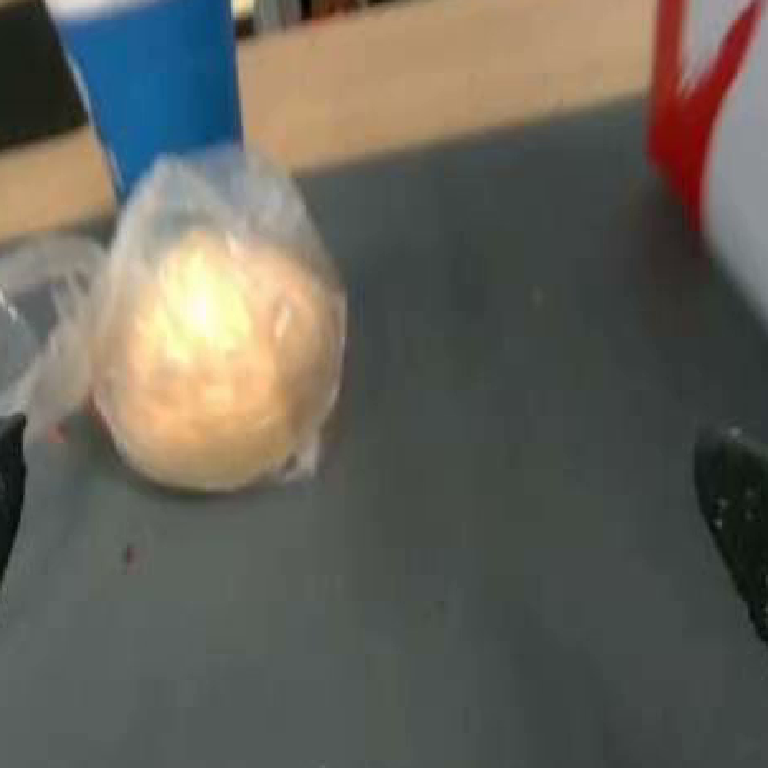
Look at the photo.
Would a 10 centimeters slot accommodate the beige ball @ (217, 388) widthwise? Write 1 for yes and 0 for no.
1

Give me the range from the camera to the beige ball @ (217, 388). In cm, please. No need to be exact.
25 centimeters

